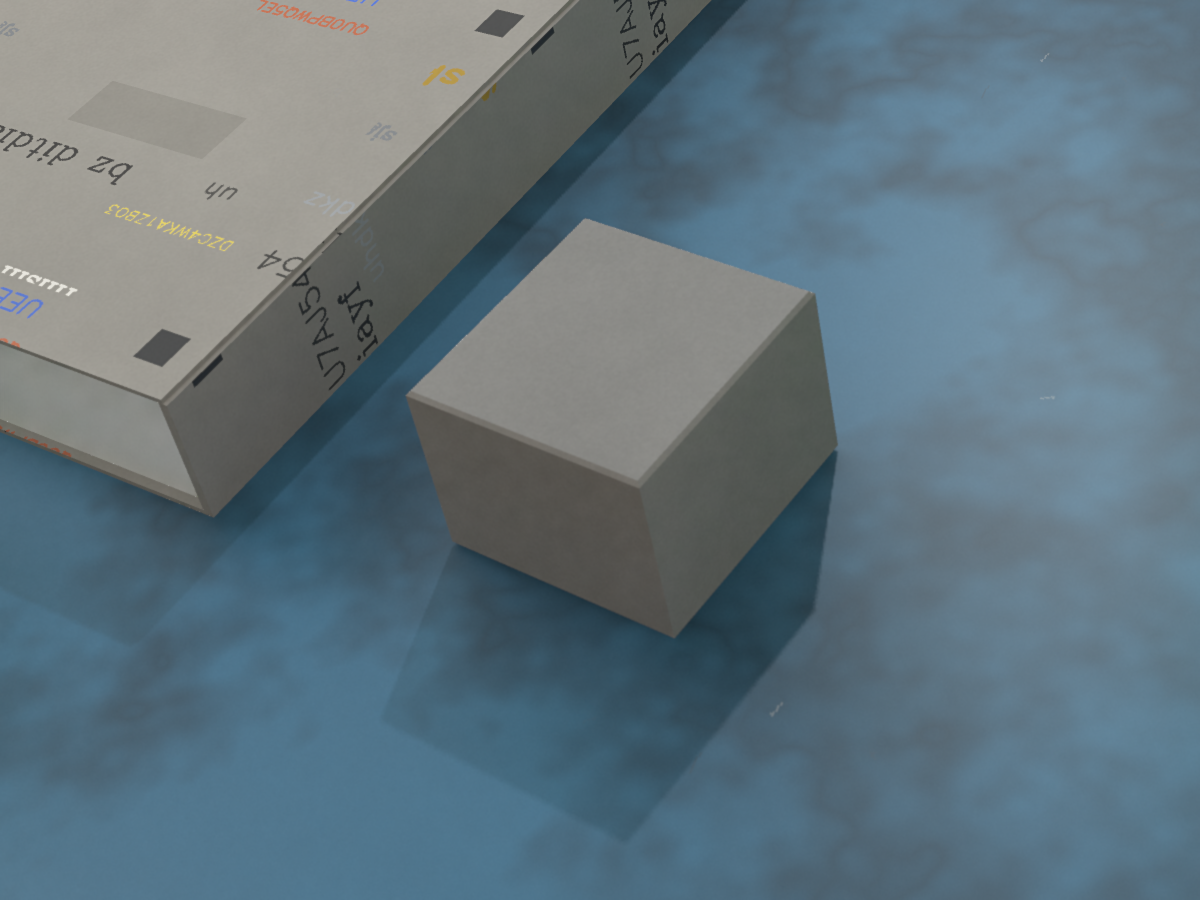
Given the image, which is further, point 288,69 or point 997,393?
point 288,69

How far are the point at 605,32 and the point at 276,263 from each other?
0.09 meters

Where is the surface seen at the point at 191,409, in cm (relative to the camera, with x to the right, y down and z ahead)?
(-6.8, -0.7, 38.8)

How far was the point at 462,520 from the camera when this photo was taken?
1.242 ft

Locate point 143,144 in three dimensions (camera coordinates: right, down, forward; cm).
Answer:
(-8.6, -5.7, 43.8)

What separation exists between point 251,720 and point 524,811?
0.05 m

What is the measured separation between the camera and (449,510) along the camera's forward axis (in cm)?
37.9

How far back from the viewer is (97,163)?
0.44m

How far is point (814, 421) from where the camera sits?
37.6cm

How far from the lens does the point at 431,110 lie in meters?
0.43

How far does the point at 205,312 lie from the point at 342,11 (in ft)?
0.29

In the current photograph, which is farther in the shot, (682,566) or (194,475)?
(194,475)

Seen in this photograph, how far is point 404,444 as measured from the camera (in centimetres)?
40.6

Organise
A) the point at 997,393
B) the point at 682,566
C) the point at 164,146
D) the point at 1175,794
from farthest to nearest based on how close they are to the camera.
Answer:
the point at 164,146
the point at 997,393
the point at 682,566
the point at 1175,794

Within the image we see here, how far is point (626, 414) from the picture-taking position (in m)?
0.35

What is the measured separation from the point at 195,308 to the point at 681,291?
0.09 metres

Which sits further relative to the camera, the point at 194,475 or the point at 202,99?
the point at 202,99

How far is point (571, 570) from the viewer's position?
1.206 feet

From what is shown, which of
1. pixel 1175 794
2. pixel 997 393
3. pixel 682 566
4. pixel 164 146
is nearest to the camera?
pixel 1175 794

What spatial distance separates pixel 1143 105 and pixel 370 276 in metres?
0.15

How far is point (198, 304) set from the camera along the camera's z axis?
15.73 inches

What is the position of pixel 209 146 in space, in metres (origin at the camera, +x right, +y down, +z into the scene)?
(-0.072, -0.056, 0.433)

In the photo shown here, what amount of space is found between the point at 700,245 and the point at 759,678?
106 mm
